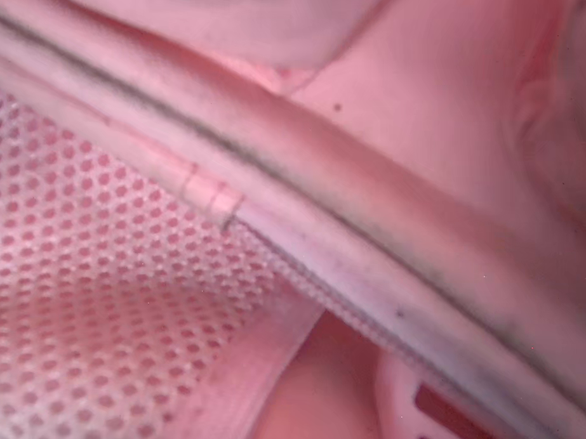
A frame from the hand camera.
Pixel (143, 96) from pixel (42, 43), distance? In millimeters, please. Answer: 19 mm
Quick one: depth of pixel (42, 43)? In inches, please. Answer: 2.5 in
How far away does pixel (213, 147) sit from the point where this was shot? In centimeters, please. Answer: 6.5 cm
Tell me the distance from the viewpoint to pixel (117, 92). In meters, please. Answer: 0.064 m
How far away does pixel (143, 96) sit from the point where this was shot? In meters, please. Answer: 0.064 m
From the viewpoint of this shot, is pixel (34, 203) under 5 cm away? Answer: Nope
